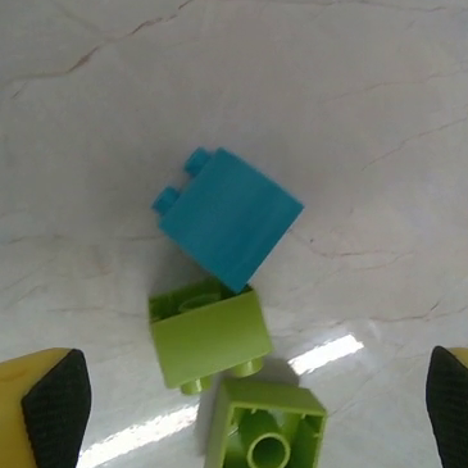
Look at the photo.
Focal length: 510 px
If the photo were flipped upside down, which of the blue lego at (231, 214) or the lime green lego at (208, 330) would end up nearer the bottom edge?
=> the blue lego
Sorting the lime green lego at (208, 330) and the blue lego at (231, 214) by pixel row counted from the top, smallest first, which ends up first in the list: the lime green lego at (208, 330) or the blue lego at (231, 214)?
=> the blue lego
